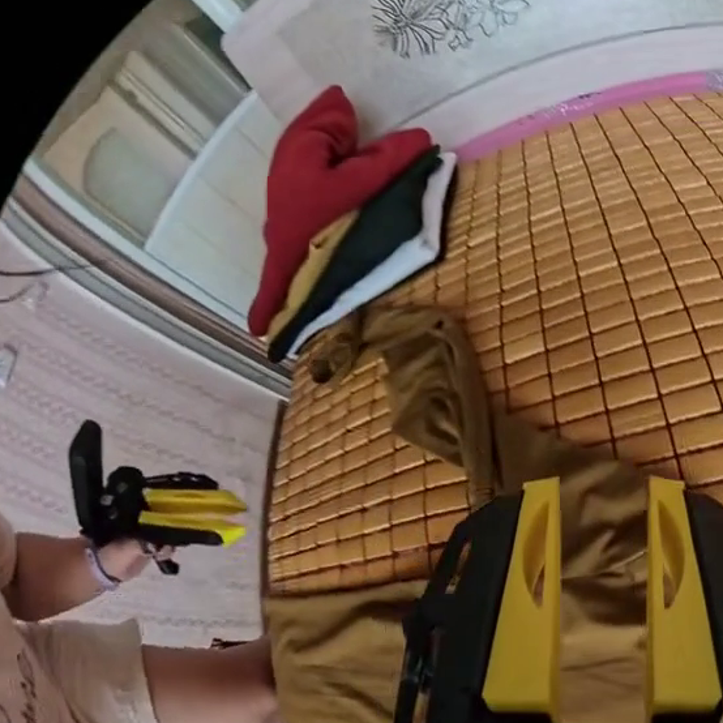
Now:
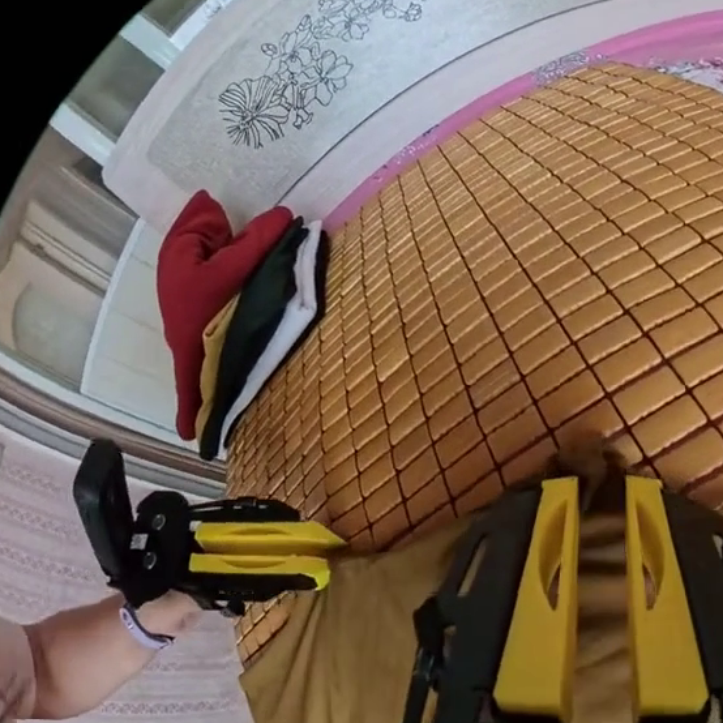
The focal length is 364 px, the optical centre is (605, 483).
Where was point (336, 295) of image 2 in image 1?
[460, 242]
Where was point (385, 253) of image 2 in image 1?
[527, 219]
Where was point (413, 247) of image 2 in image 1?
[561, 224]
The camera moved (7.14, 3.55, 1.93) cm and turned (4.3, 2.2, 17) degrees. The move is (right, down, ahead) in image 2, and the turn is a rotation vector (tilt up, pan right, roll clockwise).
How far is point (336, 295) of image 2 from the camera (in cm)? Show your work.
Match in image 1: (460, 242)
Lens distortion: too large to triangulate
Depth by eye ~ 31.9 cm
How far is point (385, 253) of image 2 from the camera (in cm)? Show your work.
Match in image 1: (527, 219)
Lens distortion: too large to triangulate
Depth by eye ~ 30.6 cm
